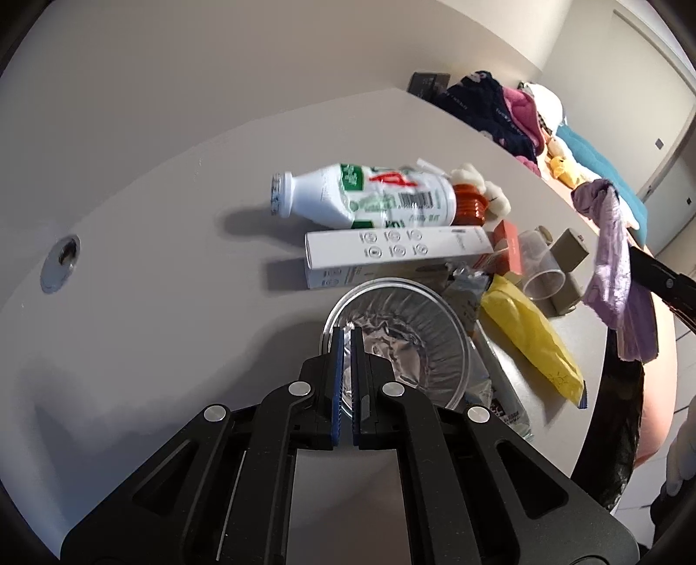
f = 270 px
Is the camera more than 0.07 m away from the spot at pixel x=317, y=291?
yes

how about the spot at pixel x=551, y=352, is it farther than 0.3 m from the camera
no

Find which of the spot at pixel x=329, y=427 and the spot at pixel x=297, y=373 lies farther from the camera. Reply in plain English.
Looks like the spot at pixel x=297, y=373.

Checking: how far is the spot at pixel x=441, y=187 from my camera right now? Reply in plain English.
Depth: 0.193 m.

